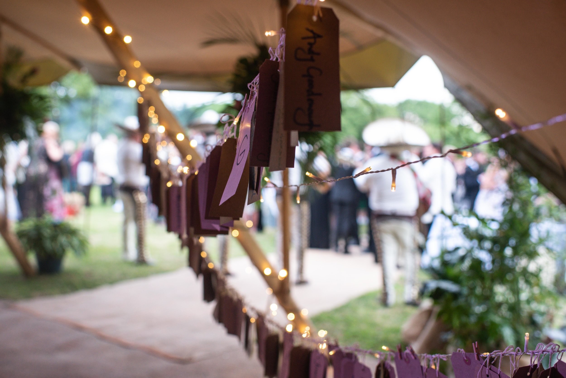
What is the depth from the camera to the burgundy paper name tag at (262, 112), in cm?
96.0
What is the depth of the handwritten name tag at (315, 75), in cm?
87.5
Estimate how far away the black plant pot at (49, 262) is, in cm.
468.4
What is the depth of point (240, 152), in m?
0.996
